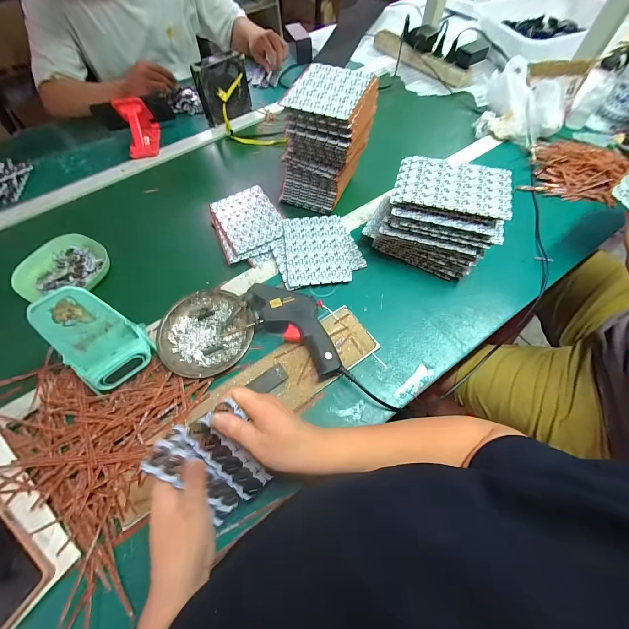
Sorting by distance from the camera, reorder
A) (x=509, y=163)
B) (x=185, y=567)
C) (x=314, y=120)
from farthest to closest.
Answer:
(x=509, y=163) > (x=314, y=120) > (x=185, y=567)

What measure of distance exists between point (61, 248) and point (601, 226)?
1034 mm

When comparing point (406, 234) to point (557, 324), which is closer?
point (406, 234)

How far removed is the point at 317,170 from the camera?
0.533 metres

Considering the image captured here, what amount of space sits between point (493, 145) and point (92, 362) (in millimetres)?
898

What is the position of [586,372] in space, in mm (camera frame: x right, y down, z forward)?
(514, 110, 552)

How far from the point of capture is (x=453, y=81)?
2.686 ft

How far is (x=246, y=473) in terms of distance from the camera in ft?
1.055

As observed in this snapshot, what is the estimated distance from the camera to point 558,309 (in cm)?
71.8

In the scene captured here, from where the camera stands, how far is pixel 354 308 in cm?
48.3

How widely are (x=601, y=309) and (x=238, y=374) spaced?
2.474 ft

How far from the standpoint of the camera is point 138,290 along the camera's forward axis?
802 millimetres

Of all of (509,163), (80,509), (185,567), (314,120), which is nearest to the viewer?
(185,567)

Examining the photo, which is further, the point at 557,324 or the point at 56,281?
the point at 557,324

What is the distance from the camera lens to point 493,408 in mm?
601

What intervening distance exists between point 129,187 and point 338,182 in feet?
1.823

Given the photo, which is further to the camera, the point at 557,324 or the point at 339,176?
the point at 557,324

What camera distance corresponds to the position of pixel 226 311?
485mm

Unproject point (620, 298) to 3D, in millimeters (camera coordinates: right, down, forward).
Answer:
(621, -33, 593)

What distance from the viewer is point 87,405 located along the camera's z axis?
41.3cm

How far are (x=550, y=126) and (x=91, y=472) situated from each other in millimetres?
1058

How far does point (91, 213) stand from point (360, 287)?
658 millimetres

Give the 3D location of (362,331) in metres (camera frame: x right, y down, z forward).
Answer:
(0.075, 0.027, 0.457)
